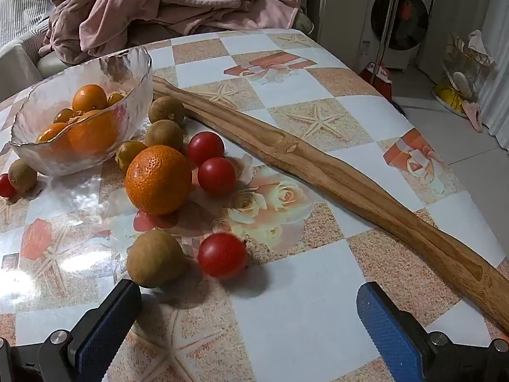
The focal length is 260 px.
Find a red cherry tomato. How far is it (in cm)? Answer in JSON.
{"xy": [223, 255], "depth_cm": 10.6}
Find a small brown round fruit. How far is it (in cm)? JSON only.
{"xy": [169, 108], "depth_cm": 16.8}
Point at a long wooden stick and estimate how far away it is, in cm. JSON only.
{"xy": [281, 149], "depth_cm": 15.4}
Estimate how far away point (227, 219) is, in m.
0.137
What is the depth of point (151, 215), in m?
0.131
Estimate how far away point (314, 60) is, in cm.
26.1
